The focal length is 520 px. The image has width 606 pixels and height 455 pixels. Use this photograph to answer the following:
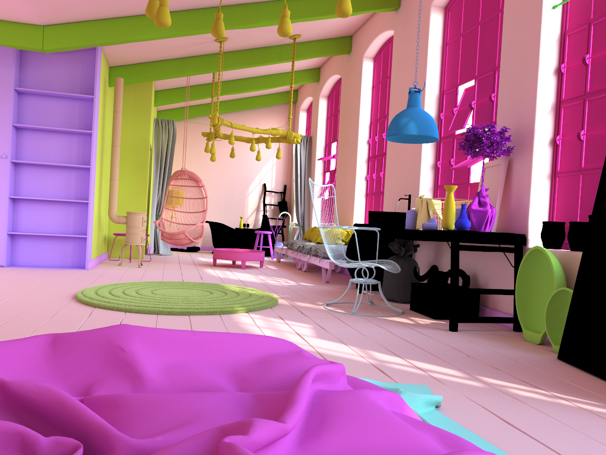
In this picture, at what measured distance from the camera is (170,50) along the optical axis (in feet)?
26.3

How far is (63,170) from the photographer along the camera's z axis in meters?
7.20

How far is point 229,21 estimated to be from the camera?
6669 mm

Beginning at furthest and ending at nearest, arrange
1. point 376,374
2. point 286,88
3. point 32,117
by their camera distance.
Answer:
point 286,88 → point 32,117 → point 376,374

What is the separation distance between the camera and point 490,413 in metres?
2.34

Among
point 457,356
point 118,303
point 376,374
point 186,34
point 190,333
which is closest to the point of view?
point 190,333

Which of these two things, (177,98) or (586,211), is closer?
(586,211)

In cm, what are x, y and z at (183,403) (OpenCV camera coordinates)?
(-24, 35, 107)

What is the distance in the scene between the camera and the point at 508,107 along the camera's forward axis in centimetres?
475

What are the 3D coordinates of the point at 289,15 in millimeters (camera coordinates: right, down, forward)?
(-92, -1440, 3463)

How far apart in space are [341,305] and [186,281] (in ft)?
7.17

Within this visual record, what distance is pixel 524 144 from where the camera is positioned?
4.51m

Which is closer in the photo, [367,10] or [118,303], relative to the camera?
[118,303]

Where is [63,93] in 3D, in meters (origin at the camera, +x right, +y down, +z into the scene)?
(-3.17, -1.86, 6.96)

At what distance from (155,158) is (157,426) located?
1025cm

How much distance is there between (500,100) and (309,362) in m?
4.13

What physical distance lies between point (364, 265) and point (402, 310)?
2.36ft

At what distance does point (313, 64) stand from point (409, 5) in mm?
4018

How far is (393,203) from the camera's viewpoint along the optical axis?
7.12 metres

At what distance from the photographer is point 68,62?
717 cm

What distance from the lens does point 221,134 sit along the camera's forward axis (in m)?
8.74

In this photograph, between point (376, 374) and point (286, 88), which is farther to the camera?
point (286, 88)

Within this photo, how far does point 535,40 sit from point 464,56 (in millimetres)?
1558
